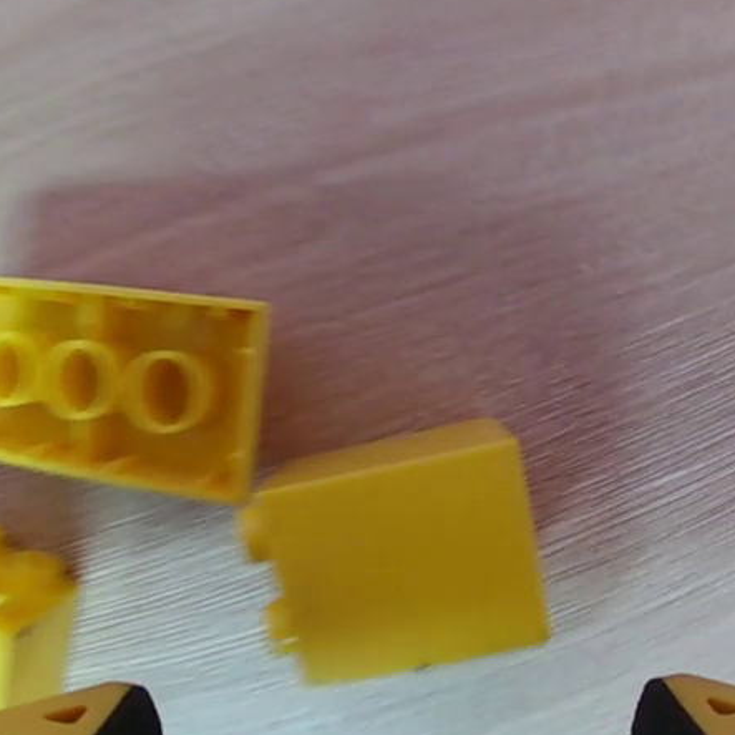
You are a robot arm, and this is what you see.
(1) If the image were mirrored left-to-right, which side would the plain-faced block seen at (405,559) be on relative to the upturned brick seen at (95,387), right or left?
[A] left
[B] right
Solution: A
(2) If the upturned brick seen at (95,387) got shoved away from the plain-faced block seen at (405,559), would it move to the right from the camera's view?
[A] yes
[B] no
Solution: B
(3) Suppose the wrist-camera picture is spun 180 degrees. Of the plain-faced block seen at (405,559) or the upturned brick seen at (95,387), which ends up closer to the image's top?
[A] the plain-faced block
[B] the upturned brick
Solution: A
